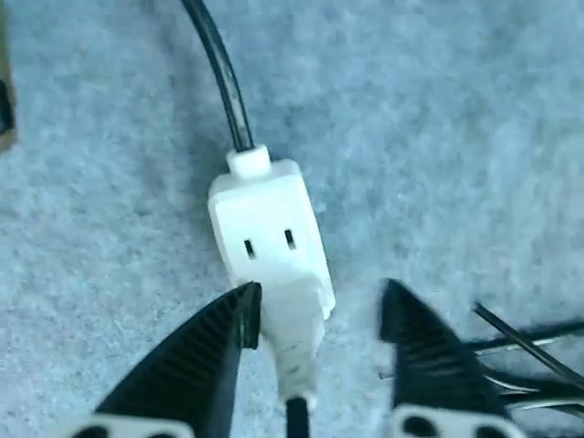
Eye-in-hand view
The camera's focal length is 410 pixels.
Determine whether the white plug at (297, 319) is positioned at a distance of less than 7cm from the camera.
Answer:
No.
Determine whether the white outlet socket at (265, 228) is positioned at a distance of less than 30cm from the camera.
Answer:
Yes.
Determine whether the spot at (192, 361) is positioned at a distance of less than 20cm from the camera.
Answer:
Yes.
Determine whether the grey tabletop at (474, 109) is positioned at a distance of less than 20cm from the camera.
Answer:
Yes.
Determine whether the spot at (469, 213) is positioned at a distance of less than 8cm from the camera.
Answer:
No.
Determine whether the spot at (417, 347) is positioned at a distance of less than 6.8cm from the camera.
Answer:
No.
